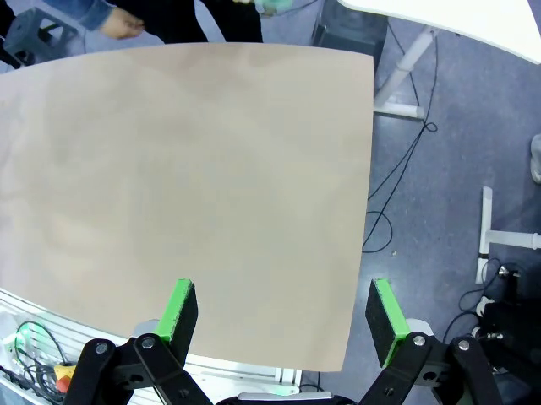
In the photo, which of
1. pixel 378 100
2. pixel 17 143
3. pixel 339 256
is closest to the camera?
pixel 339 256

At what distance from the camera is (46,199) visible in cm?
55.1

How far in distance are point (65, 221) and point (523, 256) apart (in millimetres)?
2043

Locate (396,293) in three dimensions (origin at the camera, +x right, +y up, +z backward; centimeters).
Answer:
(59.7, -40.8, -136.7)

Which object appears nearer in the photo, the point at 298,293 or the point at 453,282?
the point at 298,293

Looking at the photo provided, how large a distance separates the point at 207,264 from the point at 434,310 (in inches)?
51.90

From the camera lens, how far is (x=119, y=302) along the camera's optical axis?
0.53 meters

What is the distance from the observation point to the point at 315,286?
51.1 centimetres

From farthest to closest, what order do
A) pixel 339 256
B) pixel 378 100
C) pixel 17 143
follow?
pixel 378 100 → pixel 17 143 → pixel 339 256

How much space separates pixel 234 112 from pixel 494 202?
1508 mm

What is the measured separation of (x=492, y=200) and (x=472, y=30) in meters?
1.15

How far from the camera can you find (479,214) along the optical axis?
135.0 cm

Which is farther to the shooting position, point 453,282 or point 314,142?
point 453,282

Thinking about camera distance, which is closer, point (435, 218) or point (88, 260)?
point (88, 260)

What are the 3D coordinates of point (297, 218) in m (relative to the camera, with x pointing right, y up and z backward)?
(0.042, -0.015, -0.517)

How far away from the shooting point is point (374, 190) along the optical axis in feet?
4.54

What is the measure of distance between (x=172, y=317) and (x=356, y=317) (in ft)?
4.73

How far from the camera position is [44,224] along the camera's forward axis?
550 mm

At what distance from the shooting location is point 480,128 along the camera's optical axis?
4.454 ft

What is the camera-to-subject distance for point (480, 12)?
51.7cm

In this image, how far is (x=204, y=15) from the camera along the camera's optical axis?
4.801 ft

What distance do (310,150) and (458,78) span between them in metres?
1.43

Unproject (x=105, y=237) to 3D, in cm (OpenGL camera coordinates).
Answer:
(-32.7, -5.6, -53.9)
